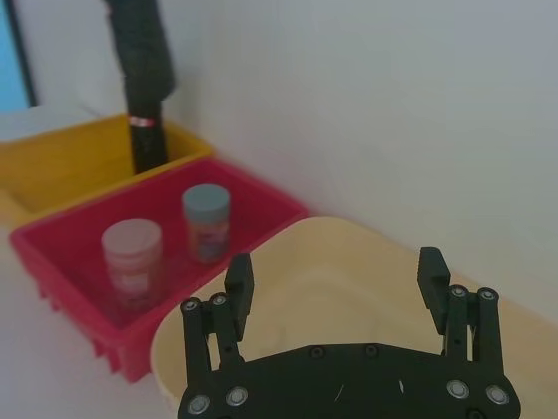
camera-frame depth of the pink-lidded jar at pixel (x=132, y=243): 34.8 cm
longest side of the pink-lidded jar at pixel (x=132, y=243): 8.5 cm
